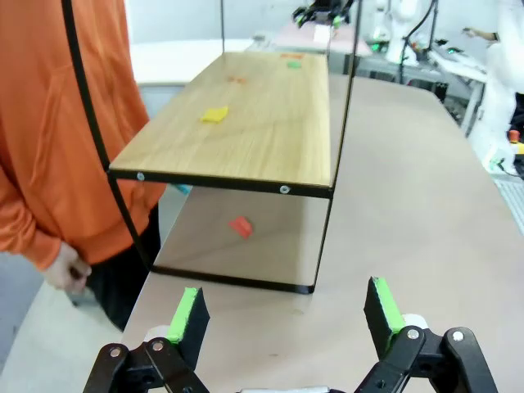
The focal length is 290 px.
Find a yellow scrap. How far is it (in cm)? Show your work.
Position in the image: (214, 115)
Edge pixels: (202, 117), (227, 114)
Size in the image = √((227 - 202)² + (117 - 114)²) = 25 px
Real size ≈ 2.8 cm
Depth = focal length · real size / size in the image = 290 · 2.8 / 25 = 32.5 cm
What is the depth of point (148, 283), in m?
0.34
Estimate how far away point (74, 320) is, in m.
1.07
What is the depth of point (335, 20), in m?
0.61
